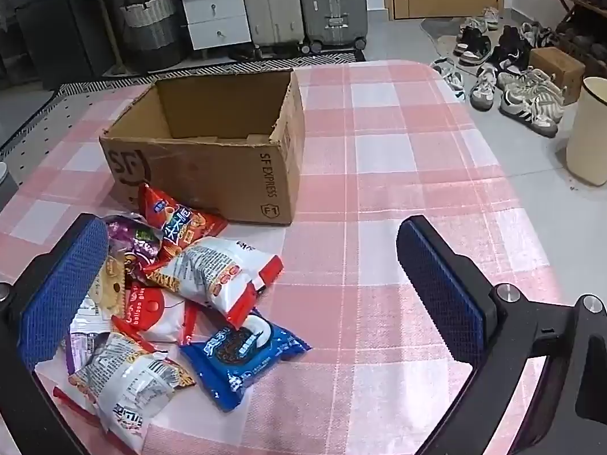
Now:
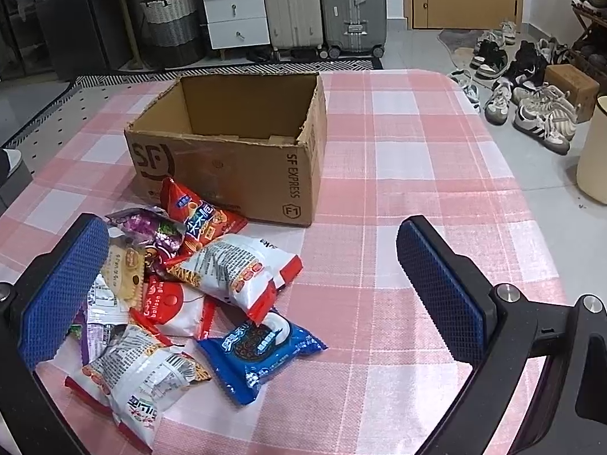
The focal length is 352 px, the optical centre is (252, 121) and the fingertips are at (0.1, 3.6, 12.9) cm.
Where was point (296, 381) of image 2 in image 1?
[281, 383]
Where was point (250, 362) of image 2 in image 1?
[232, 366]
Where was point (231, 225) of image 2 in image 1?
[210, 227]
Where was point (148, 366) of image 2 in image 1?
[131, 374]
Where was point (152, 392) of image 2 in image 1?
[137, 399]
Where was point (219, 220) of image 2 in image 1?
[197, 223]
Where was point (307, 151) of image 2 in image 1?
[280, 149]
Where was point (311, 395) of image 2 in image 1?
[298, 397]
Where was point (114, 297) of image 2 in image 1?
[95, 305]
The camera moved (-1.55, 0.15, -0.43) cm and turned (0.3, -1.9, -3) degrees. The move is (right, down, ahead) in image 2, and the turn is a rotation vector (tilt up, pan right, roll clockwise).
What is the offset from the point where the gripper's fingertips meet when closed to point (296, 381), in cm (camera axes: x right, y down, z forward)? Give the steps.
Same point in image 1: (281, 383)
Lens distortion: too large to triangulate
Estimated depth ≈ 22.1 cm
Right of the camera ≈ 3.5 cm
Down from the camera ≈ 20.6 cm
Offset = (right, down, depth) − fingertips = (3.5, 20.6, 22.1) − (0.1, 3.6, 12.9) = (3.4, 17.0, 9.2) cm
Between the fingers? no
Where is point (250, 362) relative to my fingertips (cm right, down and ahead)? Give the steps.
Same point in image 1: (232, 366)
Lens distortion: too large to triangulate
Estimated depth ≈ 22.2 cm
Right of the camera ≈ -0.2 cm
Down from the camera ≈ 18.4 cm
Offset = (right, down, depth) − fingertips = (-0.2, 18.4, 22.2) − (0.1, 3.6, 12.9) = (-0.3, 14.8, 9.3) cm
Between the fingers? no
